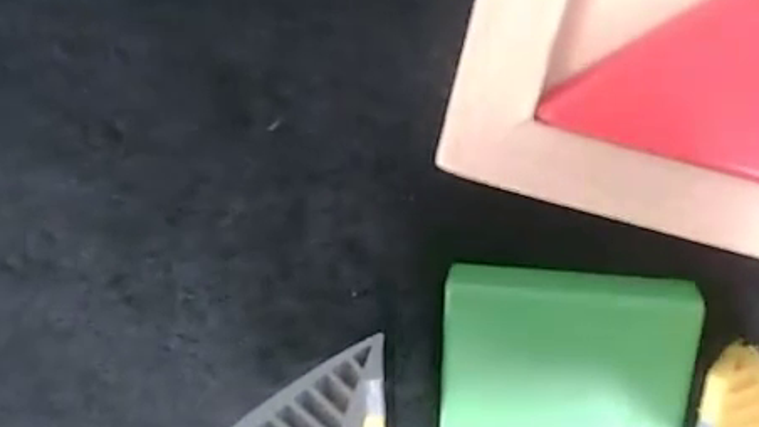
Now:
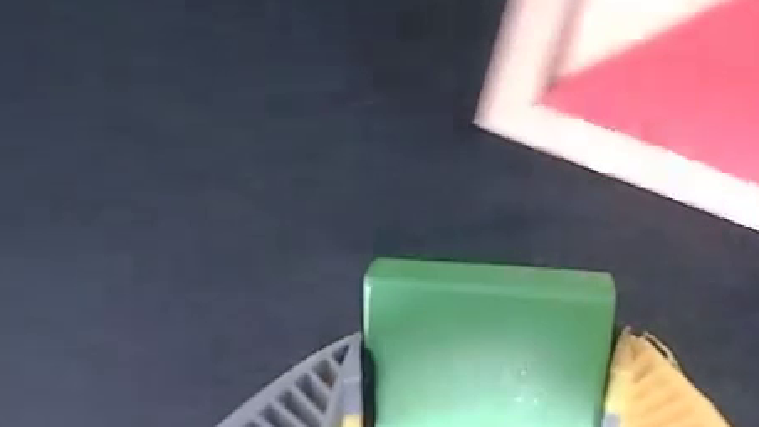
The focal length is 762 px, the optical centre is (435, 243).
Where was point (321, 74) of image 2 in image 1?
[122, 97]
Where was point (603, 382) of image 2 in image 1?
moved
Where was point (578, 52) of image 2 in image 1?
[598, 23]
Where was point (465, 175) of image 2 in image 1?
[407, 248]
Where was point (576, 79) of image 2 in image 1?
[602, 73]
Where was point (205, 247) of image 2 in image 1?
out of view
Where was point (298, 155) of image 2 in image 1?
[103, 238]
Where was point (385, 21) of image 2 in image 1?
out of view
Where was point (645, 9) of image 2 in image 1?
out of view
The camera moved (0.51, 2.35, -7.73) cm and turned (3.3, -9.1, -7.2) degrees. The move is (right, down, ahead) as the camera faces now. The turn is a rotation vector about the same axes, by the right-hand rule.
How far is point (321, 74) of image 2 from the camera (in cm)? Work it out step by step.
In image 1: (122, 97)
Lens distortion: small
Without the rotation = (122, 97) rotated by (-3.3, 9.1, 7.2) degrees = (274, 119)
Shift in x = 274 - 321 = -47 px
Pixels from centre = 274 - 435 = -161 px
Depth = (focal length * move right - pixels from centre * move ahead) / shift = (762 * 0.51 - (-161) * (-7.73)) / (-47) = (388.62 - 1244.53) / (-47) = -855.91 / (-47) = 18.2 cm
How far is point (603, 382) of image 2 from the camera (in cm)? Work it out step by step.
In image 1: it moved, so can't triangulate
Depth: about 11.9 cm
